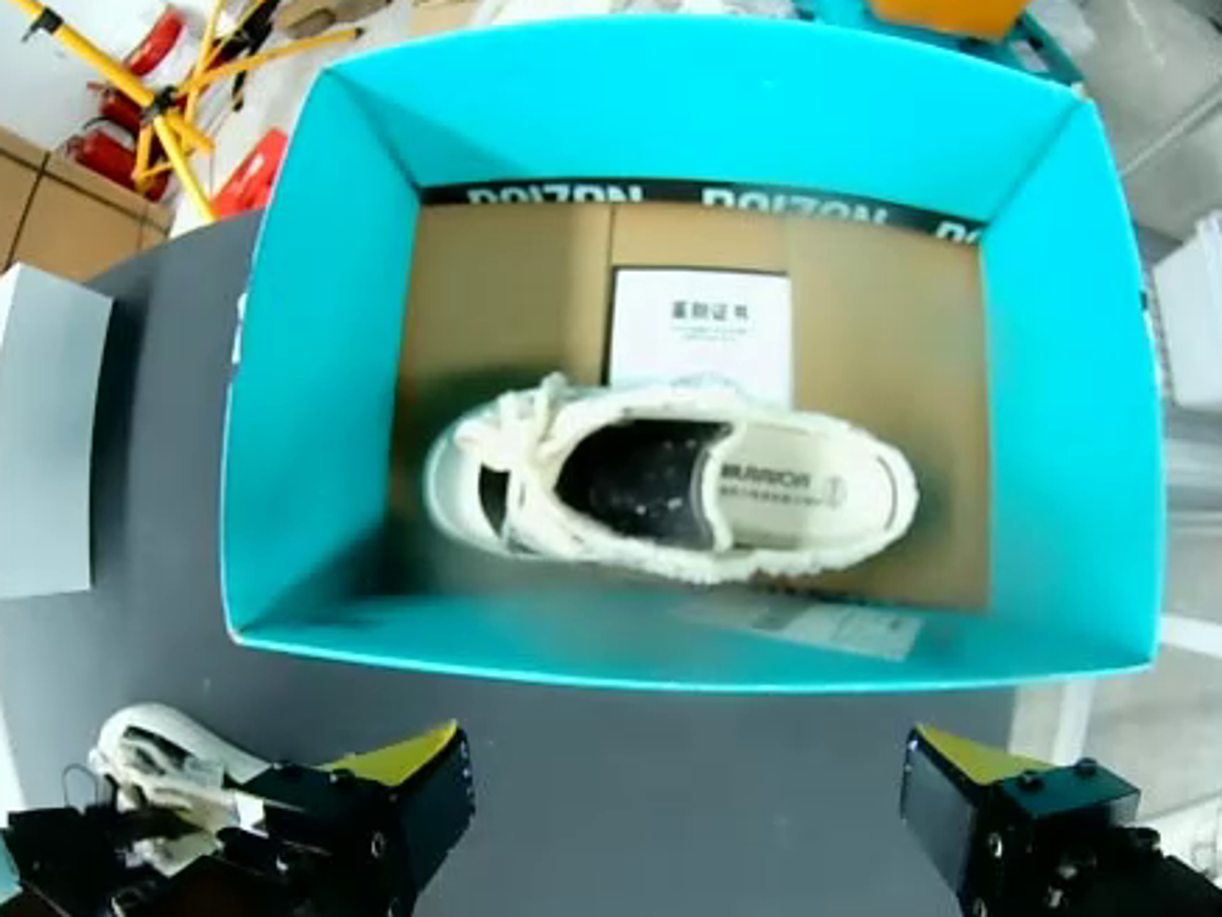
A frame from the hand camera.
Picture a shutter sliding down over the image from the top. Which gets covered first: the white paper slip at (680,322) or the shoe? the white paper slip
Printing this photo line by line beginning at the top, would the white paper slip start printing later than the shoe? no
